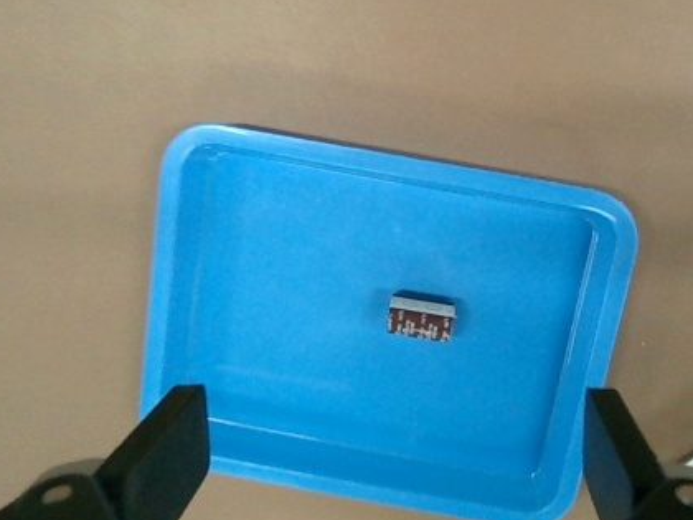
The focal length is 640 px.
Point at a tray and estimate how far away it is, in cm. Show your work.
Pixel: (251, 276)
Opposite edges: (150, 287), (610, 367)
Apparent size = √((610 - 150)² + (367 - 287)²) = 467 px
Physical size ≈ 33.6 cm
Depth = focal length · physical size / apparent size = 640 · 33.6 / 467 = 46.0 cm
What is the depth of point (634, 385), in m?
0.490
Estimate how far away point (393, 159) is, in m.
0.435
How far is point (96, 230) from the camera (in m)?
0.481
